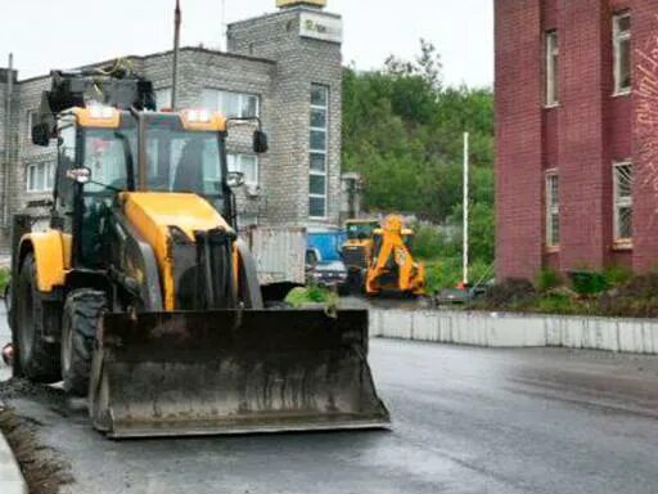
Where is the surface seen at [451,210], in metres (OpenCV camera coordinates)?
(7.43, -2.27, 80.49)

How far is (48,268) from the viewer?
13.4 meters

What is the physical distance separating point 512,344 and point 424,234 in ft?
132

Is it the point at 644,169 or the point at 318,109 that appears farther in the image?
the point at 318,109

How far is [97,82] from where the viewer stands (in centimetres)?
1433

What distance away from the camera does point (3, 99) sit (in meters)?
64.6

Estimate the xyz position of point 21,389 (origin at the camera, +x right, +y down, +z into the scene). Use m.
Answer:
(-3.38, 1.56, 14.03)

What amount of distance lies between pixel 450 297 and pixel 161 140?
2123 centimetres

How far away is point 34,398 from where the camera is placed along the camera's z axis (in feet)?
43.6

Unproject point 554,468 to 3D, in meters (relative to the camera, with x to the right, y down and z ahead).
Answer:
(1.52, 1.51, 9.10)

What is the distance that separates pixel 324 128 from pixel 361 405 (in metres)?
51.7

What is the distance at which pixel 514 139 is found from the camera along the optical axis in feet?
100

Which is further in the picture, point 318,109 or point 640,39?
point 318,109

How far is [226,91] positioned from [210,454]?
48899 mm

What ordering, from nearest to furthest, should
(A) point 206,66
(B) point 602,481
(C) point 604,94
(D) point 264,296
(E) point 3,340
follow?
1. (B) point 602,481
2. (D) point 264,296
3. (E) point 3,340
4. (C) point 604,94
5. (A) point 206,66

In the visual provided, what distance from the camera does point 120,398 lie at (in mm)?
10570

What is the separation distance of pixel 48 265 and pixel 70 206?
0.70 meters

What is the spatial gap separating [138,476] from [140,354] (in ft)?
6.31

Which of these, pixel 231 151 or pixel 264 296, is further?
pixel 231 151

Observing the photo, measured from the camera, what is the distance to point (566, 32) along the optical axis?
28601 millimetres

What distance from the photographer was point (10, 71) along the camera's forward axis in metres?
64.5

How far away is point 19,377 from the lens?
14887 mm

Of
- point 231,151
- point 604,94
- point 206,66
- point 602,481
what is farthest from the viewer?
point 206,66
